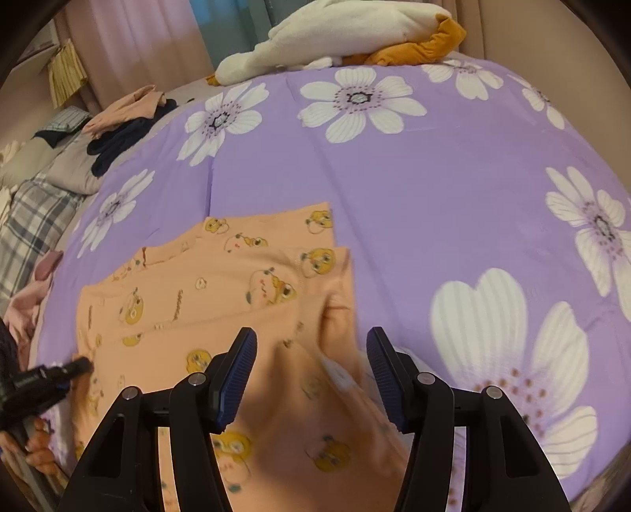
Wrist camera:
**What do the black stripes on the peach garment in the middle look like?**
It isn't striped; it has small cartoon prints.

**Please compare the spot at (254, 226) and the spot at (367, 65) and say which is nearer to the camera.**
the spot at (254, 226)

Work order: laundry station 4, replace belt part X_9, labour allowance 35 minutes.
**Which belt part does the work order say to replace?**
The work order says to replace belt part X_9.

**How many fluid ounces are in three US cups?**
24 fluid ounces

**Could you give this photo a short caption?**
Robot gripper working with laundry on a bed

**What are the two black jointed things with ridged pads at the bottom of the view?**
Gripper fingers

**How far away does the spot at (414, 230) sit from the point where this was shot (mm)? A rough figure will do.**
205 mm

